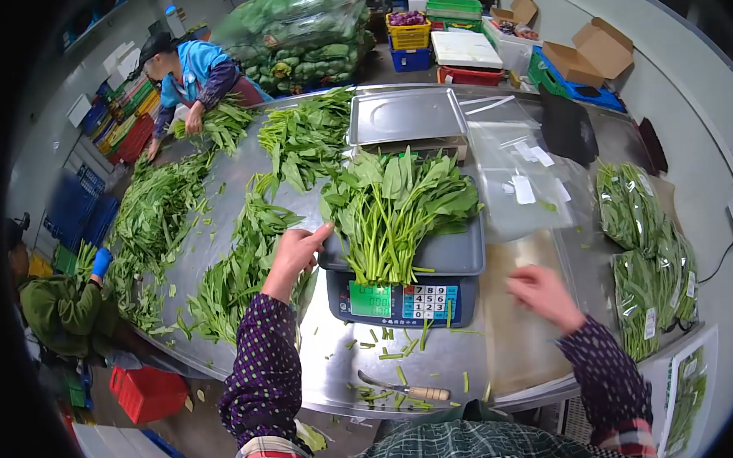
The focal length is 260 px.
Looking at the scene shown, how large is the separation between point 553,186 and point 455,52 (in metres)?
1.34

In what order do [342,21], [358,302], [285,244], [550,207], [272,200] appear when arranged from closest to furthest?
[285,244] → [358,302] → [550,207] → [272,200] → [342,21]

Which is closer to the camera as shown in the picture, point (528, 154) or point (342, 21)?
point (528, 154)

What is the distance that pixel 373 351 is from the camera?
1.762 feet

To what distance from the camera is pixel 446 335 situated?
53.0cm

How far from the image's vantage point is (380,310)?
1.774ft

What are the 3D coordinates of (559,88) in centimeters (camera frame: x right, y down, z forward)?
(103.2, -77.2, 93.9)

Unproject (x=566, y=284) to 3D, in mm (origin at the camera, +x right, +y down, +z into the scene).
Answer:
(497, 149, 492)

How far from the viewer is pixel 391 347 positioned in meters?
0.54

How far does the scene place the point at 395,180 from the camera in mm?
500

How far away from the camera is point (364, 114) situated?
75.0 cm

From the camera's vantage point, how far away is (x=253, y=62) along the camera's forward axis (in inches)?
77.81

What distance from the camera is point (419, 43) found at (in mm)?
2213

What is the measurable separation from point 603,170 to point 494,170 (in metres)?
0.46

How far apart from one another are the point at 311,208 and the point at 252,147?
542 mm

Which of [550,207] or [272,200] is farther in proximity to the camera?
[272,200]

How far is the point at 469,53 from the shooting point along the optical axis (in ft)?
4.58

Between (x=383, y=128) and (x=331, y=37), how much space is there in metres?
1.78

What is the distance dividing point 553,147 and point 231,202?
46.89 inches

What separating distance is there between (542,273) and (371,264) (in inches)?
11.37

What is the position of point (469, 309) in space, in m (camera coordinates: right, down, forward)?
(0.219, 0.176, 0.504)

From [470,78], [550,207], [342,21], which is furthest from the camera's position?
[342,21]

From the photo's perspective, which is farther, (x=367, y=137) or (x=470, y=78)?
(x=470, y=78)
